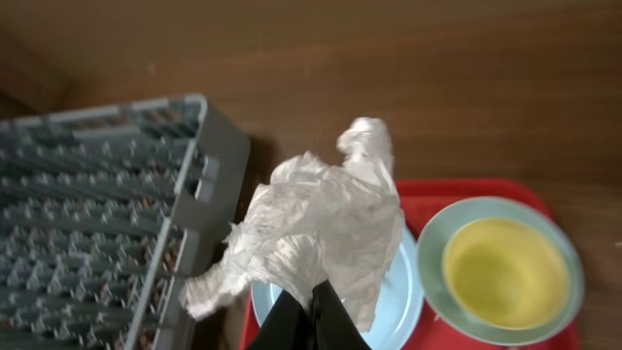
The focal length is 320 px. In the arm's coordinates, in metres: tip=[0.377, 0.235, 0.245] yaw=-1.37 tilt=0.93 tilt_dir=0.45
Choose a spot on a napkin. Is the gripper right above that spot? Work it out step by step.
Napkin: at (326, 219)
Spot straight below the gripper: (389, 318)
Offset right in the picture ≈ 0.002 m
Offset up in the picture ≈ 0.027 m
Picture right, in the arm's axes = (cos(yaw), sin(yaw)) = (cos(-1.37), sin(-1.37)) = (0.199, -0.980)
Picture up, in the arm's axes = (-sin(yaw), cos(yaw)) = (0.980, 0.199)
Move = offset right × picture right + offset up × picture up = 0.002 × (0.199, -0.980) + 0.027 × (0.980, 0.199) = (0.027, 0.003) m
Target = tip + move = (0.377, 0.235) + (0.027, 0.003) = (0.404, 0.238) m
Distance to move = √(0.027² + 0.003²) = 0.027 m
Lined up (within 0.02 m)? 0.027 ≥ 0.02, so no
